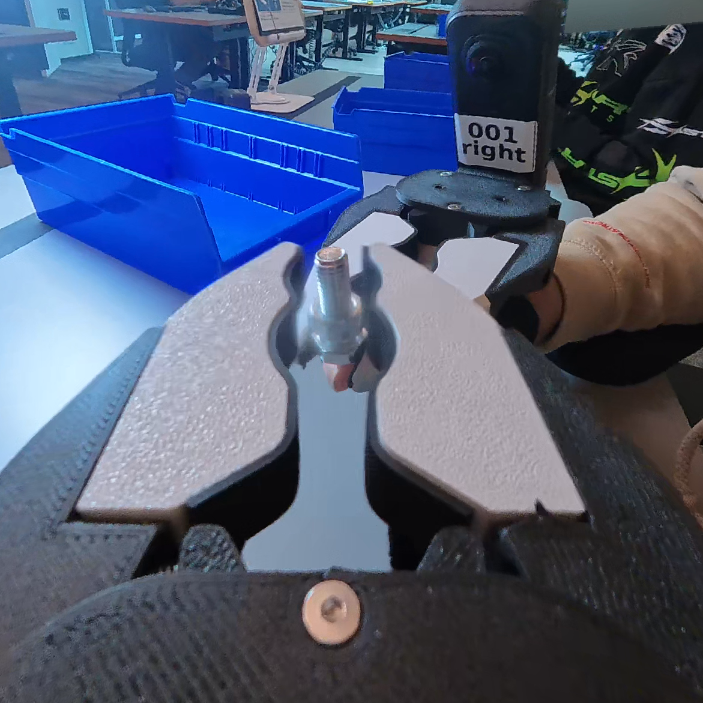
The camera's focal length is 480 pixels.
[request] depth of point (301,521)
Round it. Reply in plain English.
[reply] The depth of point (301,521) is 26 cm.
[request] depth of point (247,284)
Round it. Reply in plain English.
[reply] The depth of point (247,284) is 11 cm.
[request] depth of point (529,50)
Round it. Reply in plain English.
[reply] The depth of point (529,50) is 18 cm.
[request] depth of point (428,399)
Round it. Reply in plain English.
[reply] The depth of point (428,399) is 8 cm.
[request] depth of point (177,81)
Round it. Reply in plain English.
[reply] The depth of point (177,81) is 340 cm.
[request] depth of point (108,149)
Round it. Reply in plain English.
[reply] The depth of point (108,149) is 53 cm.
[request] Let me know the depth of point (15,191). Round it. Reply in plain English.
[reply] Along the camera's viewing axis, point (15,191) is 53 cm out.
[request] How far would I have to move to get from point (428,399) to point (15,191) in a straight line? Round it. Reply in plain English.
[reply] The distance of point (428,399) from point (15,191) is about 64 cm.
